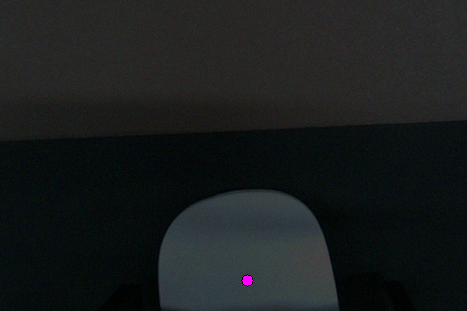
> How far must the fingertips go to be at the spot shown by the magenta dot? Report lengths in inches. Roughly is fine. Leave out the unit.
1
